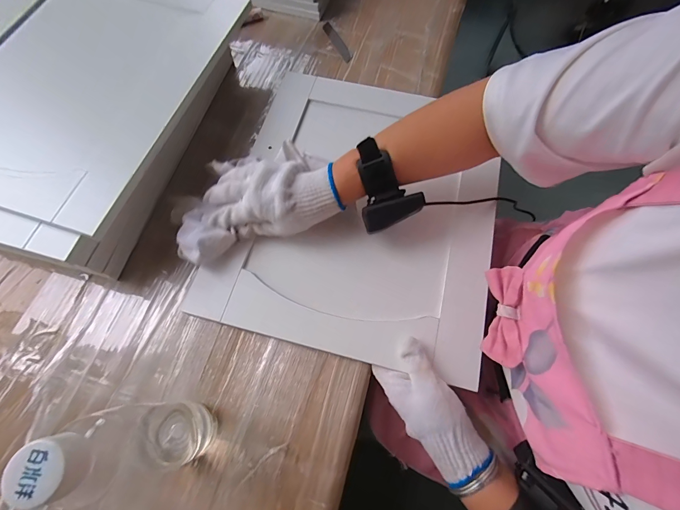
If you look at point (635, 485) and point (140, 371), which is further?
point (140, 371)

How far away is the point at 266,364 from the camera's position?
36.8 cm

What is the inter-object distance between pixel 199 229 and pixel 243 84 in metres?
0.297

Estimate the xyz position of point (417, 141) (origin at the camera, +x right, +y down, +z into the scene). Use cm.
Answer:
(7.6, -11.1, 32.2)

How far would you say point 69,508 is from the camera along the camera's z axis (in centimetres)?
30.8

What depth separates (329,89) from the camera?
498 mm

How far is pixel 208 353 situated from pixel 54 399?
162mm

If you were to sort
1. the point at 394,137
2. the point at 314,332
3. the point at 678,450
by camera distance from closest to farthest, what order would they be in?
the point at 678,450 < the point at 394,137 < the point at 314,332

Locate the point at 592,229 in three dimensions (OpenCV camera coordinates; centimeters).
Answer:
(17.1, -1.8, 22.4)

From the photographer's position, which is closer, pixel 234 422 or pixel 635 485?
pixel 635 485

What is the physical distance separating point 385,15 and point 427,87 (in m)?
0.165

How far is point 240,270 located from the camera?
1.295ft

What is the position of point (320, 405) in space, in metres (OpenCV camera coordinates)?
(-0.020, 0.160, 0.351)

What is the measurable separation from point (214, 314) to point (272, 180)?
6.55 inches

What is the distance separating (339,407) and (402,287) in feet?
0.498

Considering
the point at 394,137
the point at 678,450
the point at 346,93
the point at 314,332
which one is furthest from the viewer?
the point at 346,93

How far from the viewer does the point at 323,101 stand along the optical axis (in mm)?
497

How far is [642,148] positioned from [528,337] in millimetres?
161

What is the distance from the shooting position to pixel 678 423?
0.585ft

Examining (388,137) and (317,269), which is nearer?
(388,137)

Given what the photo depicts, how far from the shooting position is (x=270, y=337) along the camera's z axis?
374 millimetres

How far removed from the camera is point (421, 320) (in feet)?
1.218

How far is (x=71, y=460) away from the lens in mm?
176
